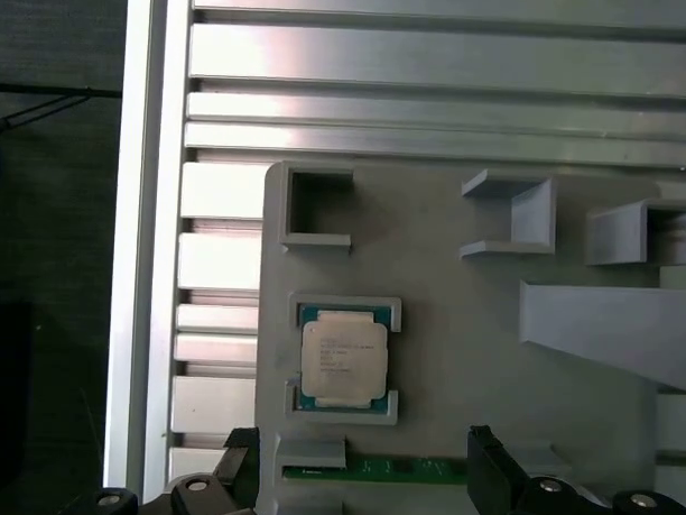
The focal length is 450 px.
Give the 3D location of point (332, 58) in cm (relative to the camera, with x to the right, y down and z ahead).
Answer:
(-0.6, -11.2, 25.3)

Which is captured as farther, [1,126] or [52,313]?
[52,313]

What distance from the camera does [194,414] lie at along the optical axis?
24.3cm

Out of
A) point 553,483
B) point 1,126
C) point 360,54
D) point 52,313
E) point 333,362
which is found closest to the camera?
point 553,483

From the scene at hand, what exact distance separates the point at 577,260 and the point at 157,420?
0.813 feet

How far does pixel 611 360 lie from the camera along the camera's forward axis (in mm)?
164

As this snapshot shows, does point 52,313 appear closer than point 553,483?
No

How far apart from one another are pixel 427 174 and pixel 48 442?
1228 millimetres

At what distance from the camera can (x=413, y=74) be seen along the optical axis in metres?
0.253

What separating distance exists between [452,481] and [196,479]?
15.3 cm

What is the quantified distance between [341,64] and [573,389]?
22.1 centimetres

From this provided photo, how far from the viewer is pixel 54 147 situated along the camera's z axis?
43.63 inches

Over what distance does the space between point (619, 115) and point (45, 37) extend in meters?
1.358

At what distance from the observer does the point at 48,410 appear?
106.6 centimetres

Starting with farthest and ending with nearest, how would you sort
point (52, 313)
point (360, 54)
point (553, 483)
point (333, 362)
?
point (52, 313), point (360, 54), point (333, 362), point (553, 483)

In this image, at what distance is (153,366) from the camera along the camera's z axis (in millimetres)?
244

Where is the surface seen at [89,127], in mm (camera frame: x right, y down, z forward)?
(-641, -328, 1109)

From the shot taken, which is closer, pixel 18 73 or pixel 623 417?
pixel 623 417

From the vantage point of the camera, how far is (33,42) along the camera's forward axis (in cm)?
112.7

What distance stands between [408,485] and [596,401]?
11.5 centimetres

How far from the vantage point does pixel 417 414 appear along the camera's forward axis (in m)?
0.238

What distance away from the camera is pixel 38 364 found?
107.2cm

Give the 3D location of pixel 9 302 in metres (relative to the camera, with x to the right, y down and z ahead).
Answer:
(-0.829, 0.111, 1.080)
